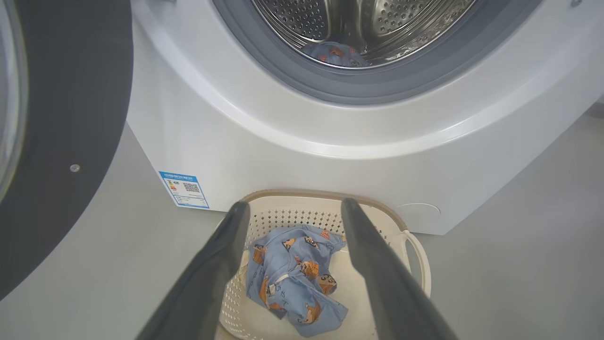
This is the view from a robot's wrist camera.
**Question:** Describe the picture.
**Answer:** A gripper is held over a cream basket with a blue patterned cloth in it, in front of an open white front-loading washing machine with more cloth in its drum.

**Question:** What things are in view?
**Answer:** Washing machine, laundry basket, patterned cloths, label, gripper fingers

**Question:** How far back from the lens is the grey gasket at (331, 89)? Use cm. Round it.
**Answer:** 27

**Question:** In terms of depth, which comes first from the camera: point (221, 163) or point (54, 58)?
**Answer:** point (54, 58)

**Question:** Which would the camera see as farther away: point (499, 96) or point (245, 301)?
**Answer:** point (245, 301)

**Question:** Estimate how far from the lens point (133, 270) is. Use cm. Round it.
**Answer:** 40

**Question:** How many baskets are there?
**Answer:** There is one basket.

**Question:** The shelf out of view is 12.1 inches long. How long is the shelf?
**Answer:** The shelf is 12.1 inches long.

